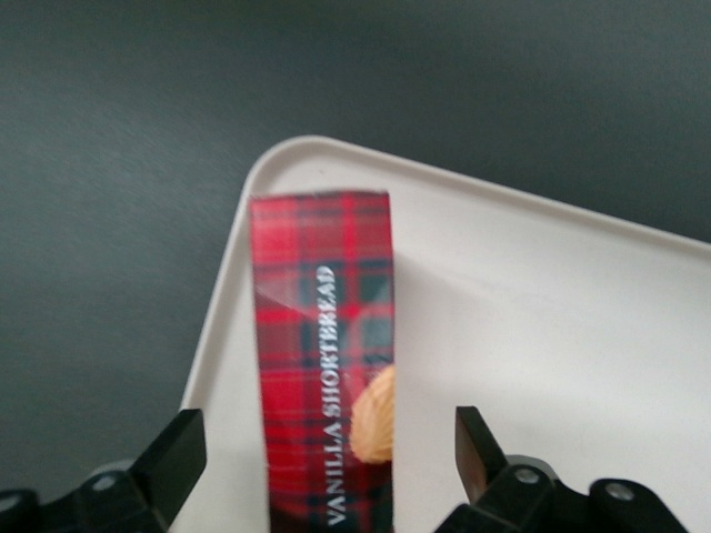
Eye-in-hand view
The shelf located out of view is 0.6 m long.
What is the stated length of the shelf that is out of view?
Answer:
0.6 m
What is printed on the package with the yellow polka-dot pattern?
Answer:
The package is red tartan, not polka-dotted.
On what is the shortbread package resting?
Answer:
On the tray.
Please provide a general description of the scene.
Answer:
A red tartan package with the words "Vanilla Shortbread" on it lies on a white tray with rounded corners. The tray rests on a plain dark grey surface. Two black gripper fingers are visible at the lower edge of the view.
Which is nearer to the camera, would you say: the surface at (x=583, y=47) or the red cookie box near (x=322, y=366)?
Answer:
the red cookie box near (x=322, y=366)
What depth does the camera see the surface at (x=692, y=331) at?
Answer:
0.228 m
